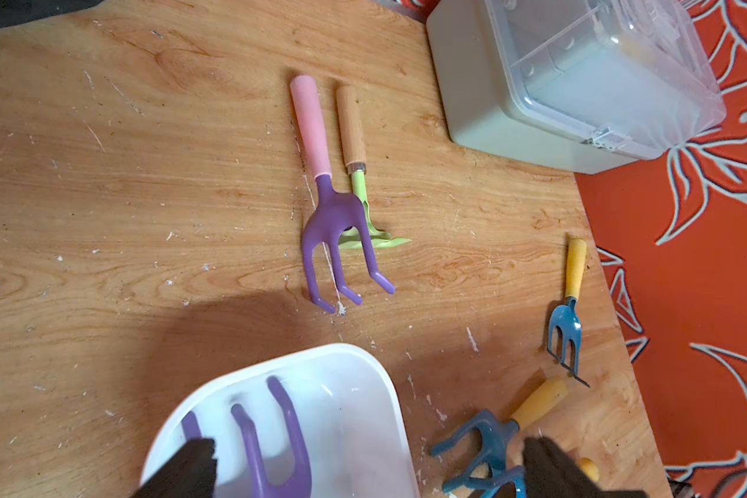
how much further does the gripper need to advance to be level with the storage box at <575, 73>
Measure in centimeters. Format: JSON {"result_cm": 37.5}
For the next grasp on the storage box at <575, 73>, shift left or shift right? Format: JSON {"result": "right"}
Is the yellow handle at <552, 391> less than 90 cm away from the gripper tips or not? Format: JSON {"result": true}
